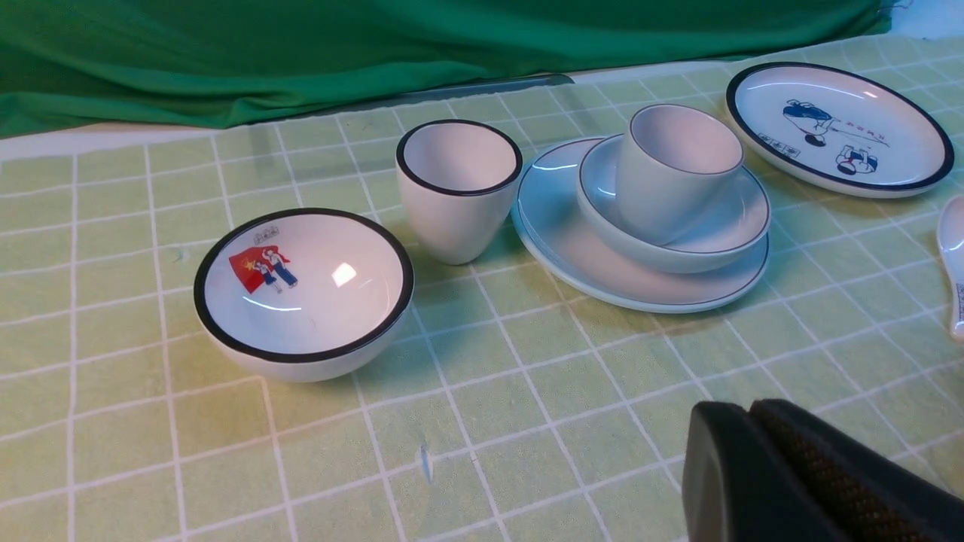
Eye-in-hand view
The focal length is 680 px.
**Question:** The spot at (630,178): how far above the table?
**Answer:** 6.8 centimeters.

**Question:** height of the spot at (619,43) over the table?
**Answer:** 2.4 centimeters.

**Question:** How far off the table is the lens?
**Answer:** 32.0 centimeters.

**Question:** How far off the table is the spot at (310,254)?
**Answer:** 2.7 centimeters.

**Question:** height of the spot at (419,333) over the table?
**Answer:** 0.0 centimeters.

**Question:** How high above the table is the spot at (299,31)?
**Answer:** 5.3 centimeters.

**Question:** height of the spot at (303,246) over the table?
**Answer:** 3.1 centimeters.

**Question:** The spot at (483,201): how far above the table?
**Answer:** 7.1 centimeters.

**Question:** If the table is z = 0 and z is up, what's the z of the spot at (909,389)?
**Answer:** 0.0 centimeters.

